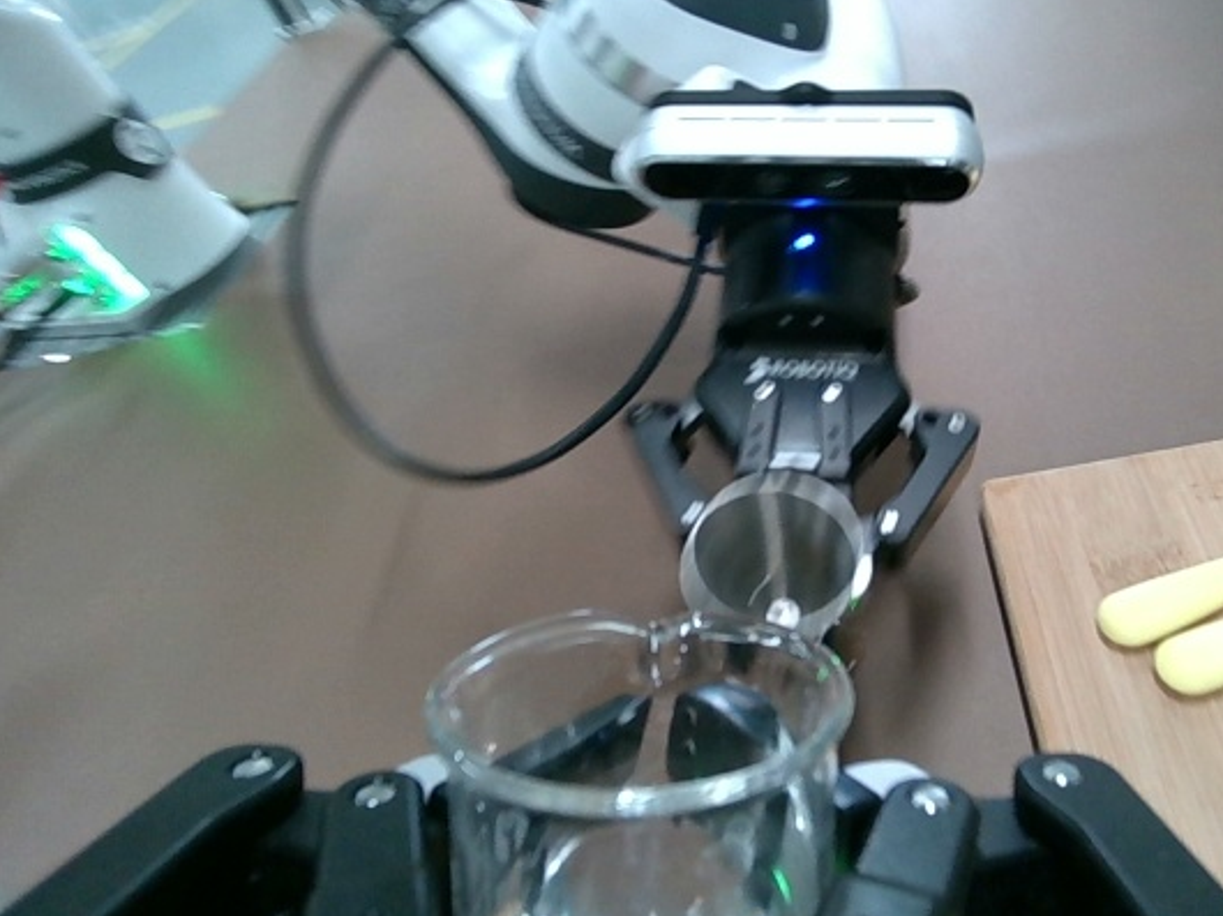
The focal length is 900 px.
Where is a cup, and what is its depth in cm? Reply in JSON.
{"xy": [644, 767], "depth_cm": 13.3}
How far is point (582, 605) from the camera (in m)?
0.436
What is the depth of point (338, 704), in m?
0.432
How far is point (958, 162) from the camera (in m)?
0.263
